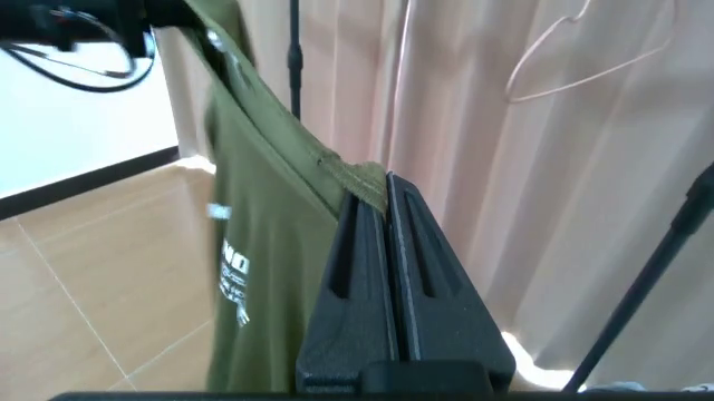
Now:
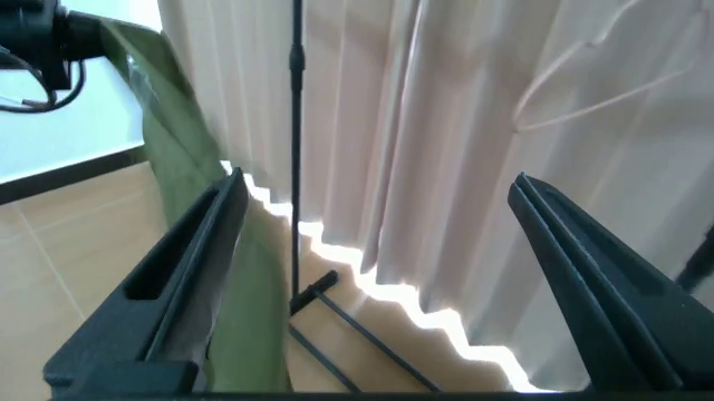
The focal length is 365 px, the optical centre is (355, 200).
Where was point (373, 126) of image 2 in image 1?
[369, 122]
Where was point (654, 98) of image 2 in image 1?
[634, 79]
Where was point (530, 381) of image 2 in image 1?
[535, 363]
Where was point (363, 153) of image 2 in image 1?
[360, 149]
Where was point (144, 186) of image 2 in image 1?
[146, 195]
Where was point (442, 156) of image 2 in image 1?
[437, 147]
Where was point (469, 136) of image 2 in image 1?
[462, 126]
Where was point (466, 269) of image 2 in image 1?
[466, 257]
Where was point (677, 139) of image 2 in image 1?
[658, 117]
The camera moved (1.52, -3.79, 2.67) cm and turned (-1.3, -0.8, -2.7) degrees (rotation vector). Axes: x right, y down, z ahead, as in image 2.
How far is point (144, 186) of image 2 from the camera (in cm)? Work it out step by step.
Same point in image 1: (146, 195)
Lens distortion: small
Corrected for the turn = (146, 195) rotated by (1.3, 0.8, 2.7) degrees = (153, 177)
Parallax in x = 153 - 144 = 9 px, too small to triangulate
Depth by eye ≈ 158.4 cm
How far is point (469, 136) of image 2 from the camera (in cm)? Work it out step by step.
Same point in image 1: (462, 126)
Lens distortion: small
Corrected for the turn = (462, 126) rotated by (1.3, 0.8, 2.7) degrees = (472, 122)
Parallax in y = 122 - 136 = -14 px
Pixels from centre = 122 - 200 = -78 px
Depth = (focal length · move down - pixels from centre · move ahead) / parallax = (365 · (-3.79) - (-78) · 2.67) / (-14) = (-1383.35 - (-208.26)) / (-14) = -1175.09 / (-14) = 83.9 cm
